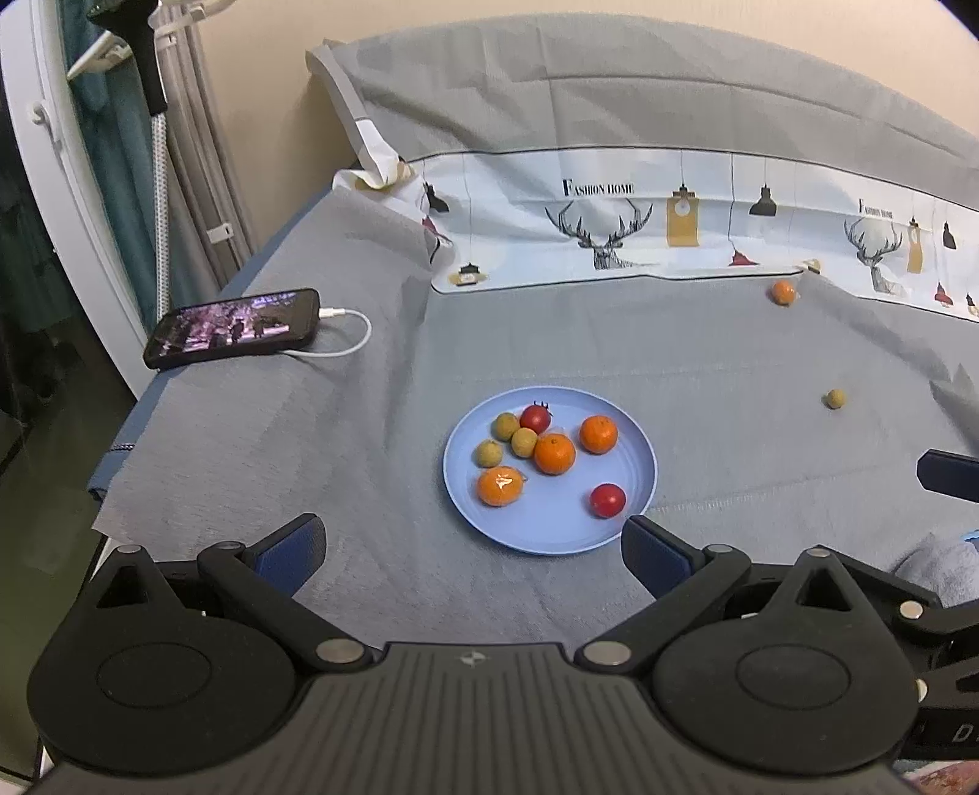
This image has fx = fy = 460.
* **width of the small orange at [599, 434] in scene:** 39 mm
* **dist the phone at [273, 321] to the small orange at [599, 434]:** 319 mm
